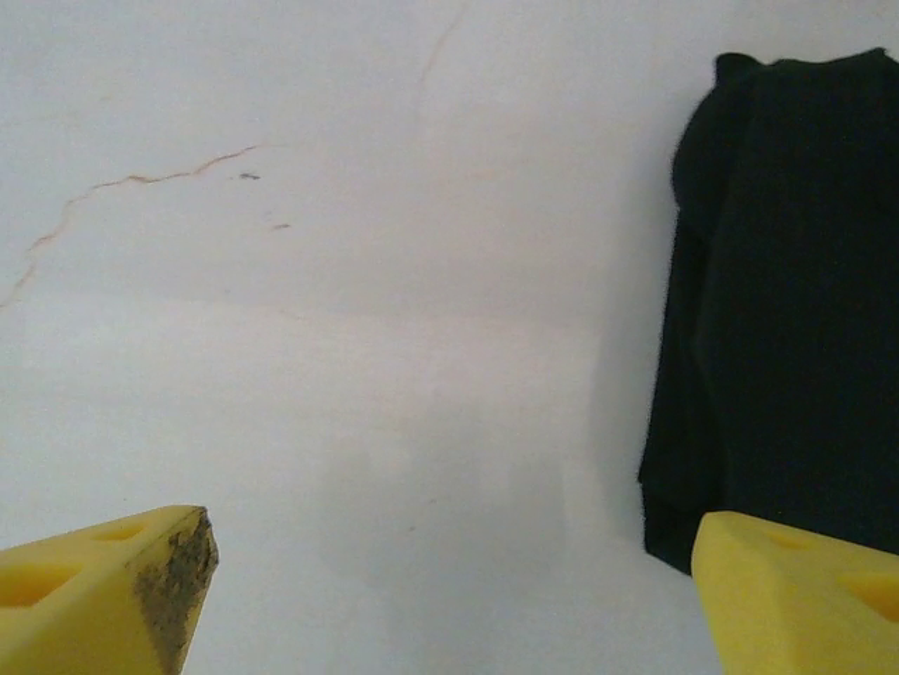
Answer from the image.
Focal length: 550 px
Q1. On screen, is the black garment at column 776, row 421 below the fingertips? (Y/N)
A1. N.

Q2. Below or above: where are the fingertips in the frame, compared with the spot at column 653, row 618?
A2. Above.

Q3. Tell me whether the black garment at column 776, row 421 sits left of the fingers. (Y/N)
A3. N.

